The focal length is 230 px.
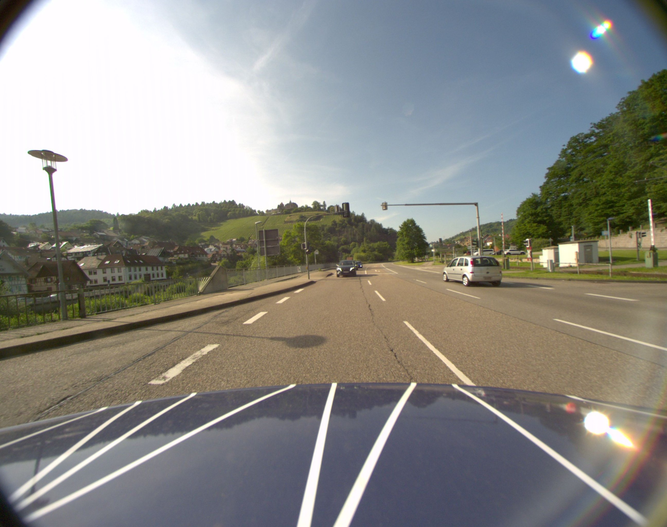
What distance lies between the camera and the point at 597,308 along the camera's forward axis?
21.6 ft

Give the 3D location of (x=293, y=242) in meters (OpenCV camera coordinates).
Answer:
(-8.18, -4.80, 46.44)

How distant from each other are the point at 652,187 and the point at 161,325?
2432 inches

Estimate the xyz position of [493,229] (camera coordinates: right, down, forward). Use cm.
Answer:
(5144, -1179, 7585)

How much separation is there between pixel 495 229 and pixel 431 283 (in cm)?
7863

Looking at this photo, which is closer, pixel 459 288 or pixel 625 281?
pixel 459 288

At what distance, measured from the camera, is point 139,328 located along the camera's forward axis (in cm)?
627

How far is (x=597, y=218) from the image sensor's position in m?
52.3

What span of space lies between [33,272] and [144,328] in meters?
80.6

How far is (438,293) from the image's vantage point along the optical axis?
9.90 meters

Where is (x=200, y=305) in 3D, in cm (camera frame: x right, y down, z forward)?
(-528, 156, 920)

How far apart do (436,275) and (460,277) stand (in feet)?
19.4

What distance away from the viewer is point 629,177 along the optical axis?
40.9 m

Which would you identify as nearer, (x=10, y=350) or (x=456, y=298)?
(x=10, y=350)

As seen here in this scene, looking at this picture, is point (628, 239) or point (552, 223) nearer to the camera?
point (628, 239)

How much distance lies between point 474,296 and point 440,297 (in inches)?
52.8

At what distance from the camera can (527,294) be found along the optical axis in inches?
359

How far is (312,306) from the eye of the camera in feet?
29.2

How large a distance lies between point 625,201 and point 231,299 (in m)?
70.1

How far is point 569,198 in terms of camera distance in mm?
68959

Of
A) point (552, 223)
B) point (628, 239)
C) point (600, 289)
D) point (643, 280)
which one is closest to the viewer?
point (600, 289)

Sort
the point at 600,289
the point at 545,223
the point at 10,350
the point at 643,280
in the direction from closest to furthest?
the point at 10,350
the point at 600,289
the point at 643,280
the point at 545,223

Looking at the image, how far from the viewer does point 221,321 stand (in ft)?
23.7
